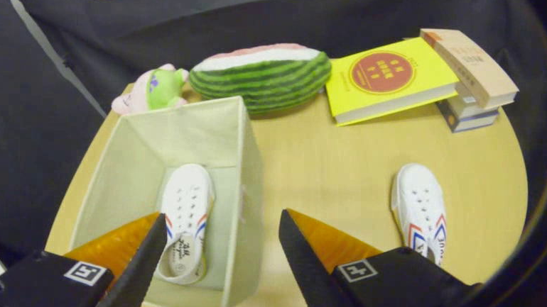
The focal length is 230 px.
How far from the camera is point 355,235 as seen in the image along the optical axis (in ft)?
0.989

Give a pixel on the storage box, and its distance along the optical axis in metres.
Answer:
(128,179), 0.272 metres

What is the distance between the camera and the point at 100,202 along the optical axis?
21.4cm

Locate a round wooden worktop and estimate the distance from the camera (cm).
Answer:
(341, 165), 37.4 cm

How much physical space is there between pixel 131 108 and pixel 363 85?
48.7 cm

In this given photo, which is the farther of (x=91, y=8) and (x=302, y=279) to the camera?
(x=91, y=8)

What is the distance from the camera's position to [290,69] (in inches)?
14.50

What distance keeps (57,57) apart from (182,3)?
603mm

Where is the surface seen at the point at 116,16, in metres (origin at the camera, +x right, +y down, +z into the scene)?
(-0.430, -0.450, 0.423)

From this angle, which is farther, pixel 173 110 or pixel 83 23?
pixel 83 23

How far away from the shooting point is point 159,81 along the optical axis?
1.340ft

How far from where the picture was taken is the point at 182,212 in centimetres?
28.2

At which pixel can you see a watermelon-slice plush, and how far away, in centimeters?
[263, 72], 36.3 centimeters

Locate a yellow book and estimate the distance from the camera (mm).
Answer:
(387, 76), 369 mm

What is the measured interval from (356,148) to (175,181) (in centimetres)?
30.7

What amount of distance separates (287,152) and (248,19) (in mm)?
408

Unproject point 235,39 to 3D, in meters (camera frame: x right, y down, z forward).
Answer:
(-0.090, -0.355, 0.545)

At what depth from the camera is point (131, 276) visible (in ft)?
0.236

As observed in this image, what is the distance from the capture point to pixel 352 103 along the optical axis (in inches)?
15.43

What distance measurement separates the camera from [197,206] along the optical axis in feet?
0.939

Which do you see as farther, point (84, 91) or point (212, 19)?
point (84, 91)
